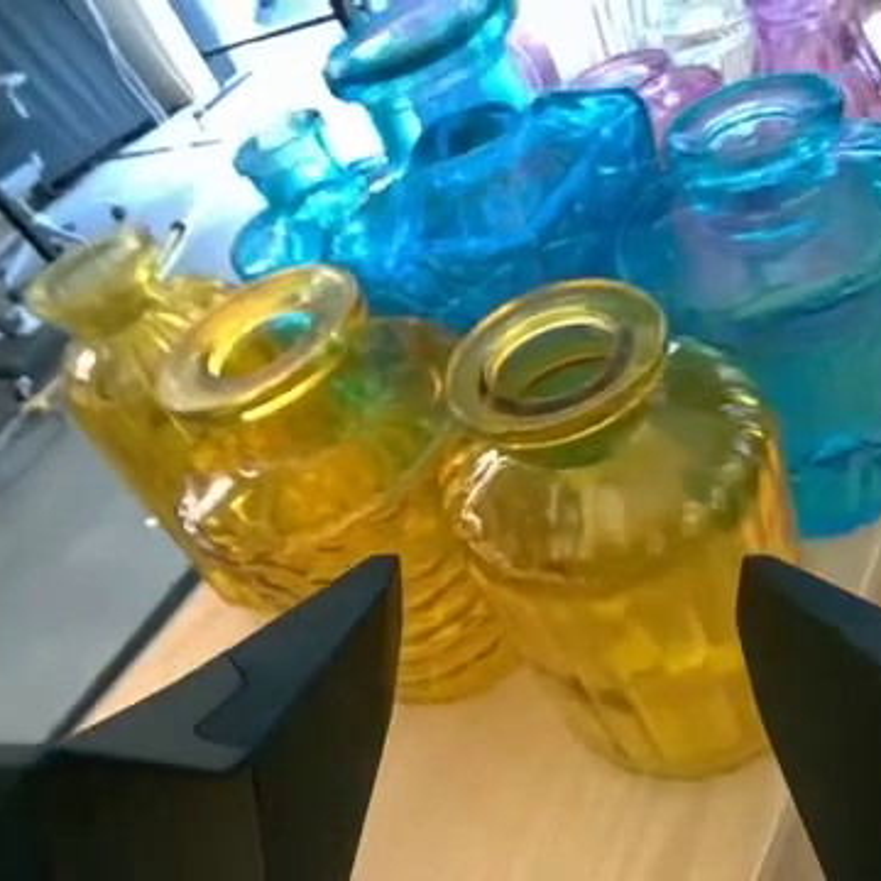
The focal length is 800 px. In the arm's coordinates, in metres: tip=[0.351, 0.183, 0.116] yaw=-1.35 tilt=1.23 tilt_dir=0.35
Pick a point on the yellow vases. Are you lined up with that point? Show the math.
Yellow vases: at (598, 490)
Going straight down, the gripper lands at: (681, 827)
Error right in the image: about 0.006 m (as if seen from straight overhead; perspective puts the point's pixel left of the landing spot)
Error up in the image: about 0.015 m
Image right, in the arm's axes = (cos(yaw), sin(yaw)) = (cos(-1.35), sin(-1.35)) = (0.219, -0.976)
Image up, in the arm's axes = (-sin(yaw), cos(yaw)) = (0.976, 0.219)
Move = error right * image right + error up * image up = 0.006 * (0.219, -0.976) + 0.015 * (0.976, 0.219) = (0.016, -0.003) m
Target = tip + move = (0.351, 0.183) + (0.016, -0.003) = (0.367, 0.180) m
Distance to move = sqrt(0.016^2 + (-0.003)^2) = 0.016 m
Lined up (within 0.02 m)? 0.016 < 0.02, so yes
